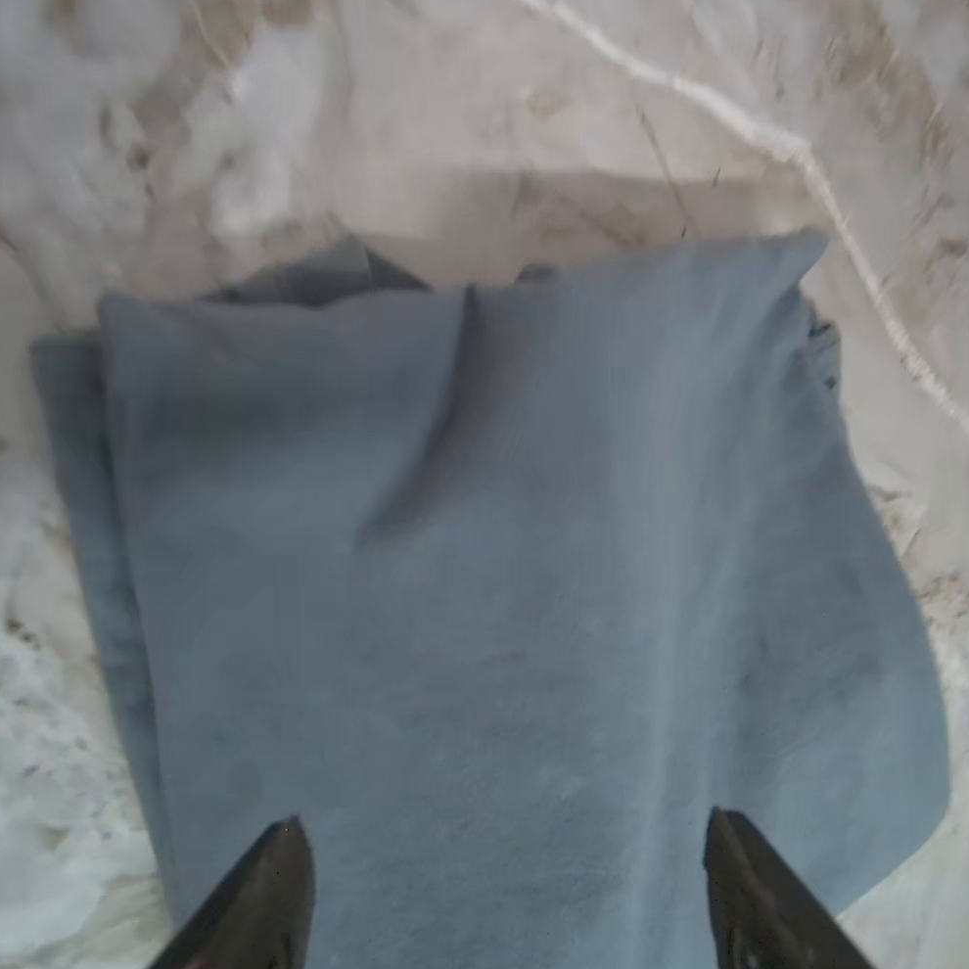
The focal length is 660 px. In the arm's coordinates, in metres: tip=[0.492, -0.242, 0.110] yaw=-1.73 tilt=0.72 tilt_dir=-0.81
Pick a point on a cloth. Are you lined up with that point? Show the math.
Cloth: pixel (500, 602)
Where the gripper would land if lowered vertically: (359, 730)
Offset right in the picture ≈ 0.032 m
Offset up in the picture ≈ 0.028 m
Picture right, in the arm's axes = (cos(yaw), sin(yaw)) = (cos(-1.73), sin(-1.73)) = (-0.159, -0.987)
Picture up, in the arm's axes = (-sin(yaw), cos(yaw)) = (0.987, -0.159)
Move = offset right · picture right + offset up · picture up = 0.032 · (-0.159, -0.987) + 0.028 · (0.987, -0.159) = (0.023, -0.036) m
Goal = tip + move = (0.492, -0.242) + (0.023, -0.036) = (0.515, -0.278) m
Length of the move = √(0.023² + (-0.036)²) = 0.043 m
Lined up (within 0.02 m)? 0.043 ≥ 0.02, so no
